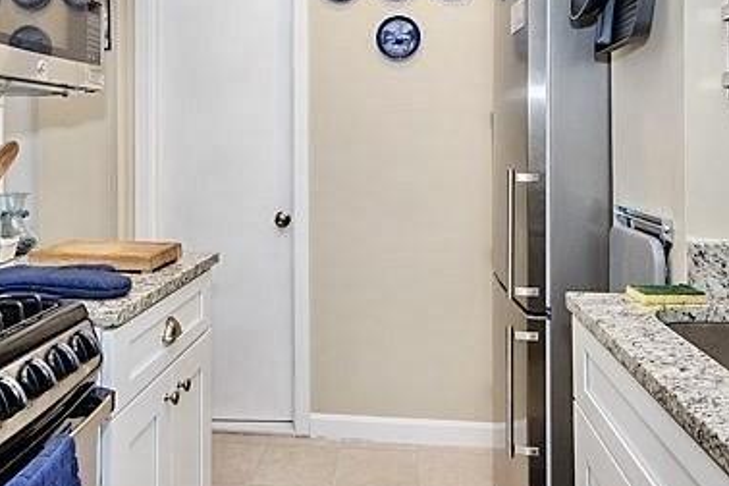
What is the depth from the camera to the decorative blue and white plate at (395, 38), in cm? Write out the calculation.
Edges: (375, 38), (421, 38)
Physical size across the view ≈ 19.7 cm
Apparent size = 421 - 375 = 46 px
Focal length ≈ 760 px
Distance = focal length · physical size / apparent size = 760 · 19.7 / 46 = 325.5 cm
